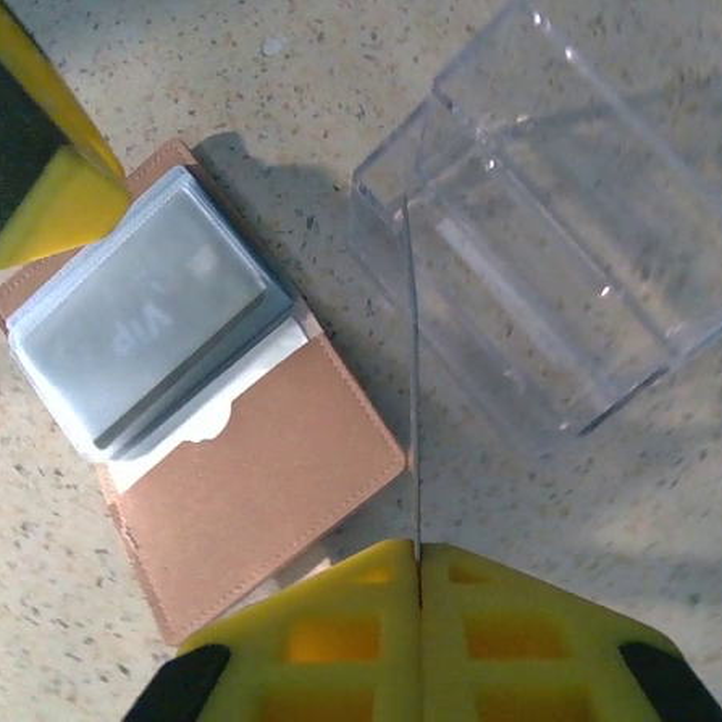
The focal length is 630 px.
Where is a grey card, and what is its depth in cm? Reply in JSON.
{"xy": [160, 310], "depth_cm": 23.0}
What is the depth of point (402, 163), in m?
0.23
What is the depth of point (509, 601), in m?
0.07
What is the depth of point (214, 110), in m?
0.25
